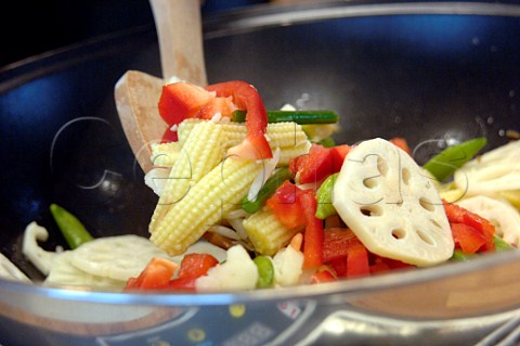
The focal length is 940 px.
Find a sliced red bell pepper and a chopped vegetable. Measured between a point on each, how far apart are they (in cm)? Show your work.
Sliced red bell pepper: pixel (252, 118), depth ~ 50.5 cm
Chopped vegetable: pixel (392, 205), depth ~ 46.8 cm
Gap in the image plane ~ 8.3 cm
Depth gap = 50.5 - 46.8 = 3.7 cm
Distance = sqrt(gap in the image plane**2 + depth gap**2) = sqrt(8.3**2 + 3.7**2) = 9.1 cm
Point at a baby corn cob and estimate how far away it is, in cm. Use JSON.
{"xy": [241, 131], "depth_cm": 50.5}
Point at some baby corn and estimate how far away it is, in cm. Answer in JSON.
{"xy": [191, 166], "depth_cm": 49.3}
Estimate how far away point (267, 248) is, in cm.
47.6
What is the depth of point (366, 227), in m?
0.449
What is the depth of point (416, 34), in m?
0.670
